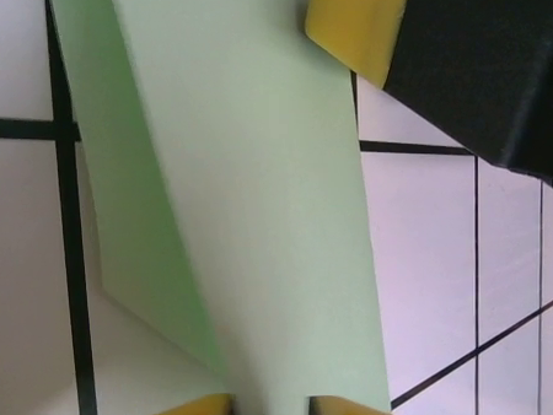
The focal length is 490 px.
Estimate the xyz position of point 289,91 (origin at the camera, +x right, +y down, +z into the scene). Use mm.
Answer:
(4, -34, 145)

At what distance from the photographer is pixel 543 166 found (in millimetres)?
112

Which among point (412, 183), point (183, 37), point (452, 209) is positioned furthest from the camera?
point (452, 209)

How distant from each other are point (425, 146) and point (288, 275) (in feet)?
0.310

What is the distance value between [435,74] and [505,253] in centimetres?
18.9

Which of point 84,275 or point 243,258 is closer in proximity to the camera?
point 84,275

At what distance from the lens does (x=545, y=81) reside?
0.338ft

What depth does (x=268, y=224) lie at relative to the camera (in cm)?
13.9

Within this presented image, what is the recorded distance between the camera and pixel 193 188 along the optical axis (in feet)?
0.396

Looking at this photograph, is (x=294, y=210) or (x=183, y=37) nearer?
(x=183, y=37)

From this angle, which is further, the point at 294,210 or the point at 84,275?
the point at 294,210

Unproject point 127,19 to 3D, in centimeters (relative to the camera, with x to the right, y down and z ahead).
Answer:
(-3.3, -4.1, 10.8)

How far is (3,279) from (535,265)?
0.999 feet

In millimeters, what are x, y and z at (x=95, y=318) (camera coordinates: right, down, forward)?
(-39, 24, 102)

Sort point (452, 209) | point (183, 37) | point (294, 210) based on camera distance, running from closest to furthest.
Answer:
point (183, 37)
point (294, 210)
point (452, 209)

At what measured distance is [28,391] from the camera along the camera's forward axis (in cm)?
9.2

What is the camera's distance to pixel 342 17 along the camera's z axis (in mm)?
131

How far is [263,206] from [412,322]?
9.6cm

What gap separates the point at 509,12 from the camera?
102mm

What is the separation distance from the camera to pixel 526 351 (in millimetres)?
296

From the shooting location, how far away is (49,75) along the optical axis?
9.7 centimetres
